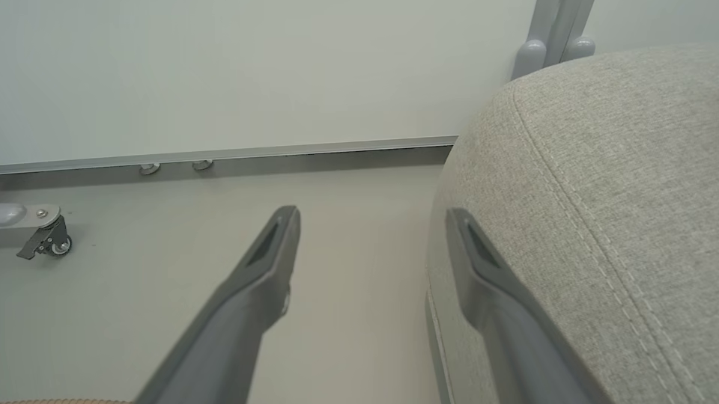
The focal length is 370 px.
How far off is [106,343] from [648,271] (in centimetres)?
58.0

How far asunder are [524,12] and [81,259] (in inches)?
29.46

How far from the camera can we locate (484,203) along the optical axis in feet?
0.763

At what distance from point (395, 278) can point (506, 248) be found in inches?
12.87

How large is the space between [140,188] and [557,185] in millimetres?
707

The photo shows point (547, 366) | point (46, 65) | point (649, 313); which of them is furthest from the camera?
point (46, 65)

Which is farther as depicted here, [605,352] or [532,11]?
[532,11]

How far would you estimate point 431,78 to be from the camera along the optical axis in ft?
1.742

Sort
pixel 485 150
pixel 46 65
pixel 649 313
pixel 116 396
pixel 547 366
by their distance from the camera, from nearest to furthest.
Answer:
pixel 547 366, pixel 649 313, pixel 485 150, pixel 116 396, pixel 46 65

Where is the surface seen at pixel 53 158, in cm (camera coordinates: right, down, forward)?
(-52.7, -7.5, 61.5)

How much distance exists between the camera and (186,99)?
542 millimetres

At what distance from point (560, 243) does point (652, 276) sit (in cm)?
3.9

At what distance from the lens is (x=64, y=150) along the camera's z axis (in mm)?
603

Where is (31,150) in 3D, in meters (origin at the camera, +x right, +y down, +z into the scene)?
(-0.554, -0.088, 0.598)

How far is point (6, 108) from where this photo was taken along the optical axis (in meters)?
0.539

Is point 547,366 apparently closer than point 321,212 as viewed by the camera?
Yes

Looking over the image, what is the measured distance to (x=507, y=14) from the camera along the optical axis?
46.5cm

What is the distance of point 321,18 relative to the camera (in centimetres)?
46.3

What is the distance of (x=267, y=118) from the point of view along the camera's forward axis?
572mm

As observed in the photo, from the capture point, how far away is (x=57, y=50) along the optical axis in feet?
1.569

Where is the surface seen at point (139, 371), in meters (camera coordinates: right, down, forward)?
(-0.271, 0.210, 0.453)

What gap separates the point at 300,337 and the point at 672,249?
0.412 m

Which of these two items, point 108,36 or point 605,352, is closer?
point 605,352
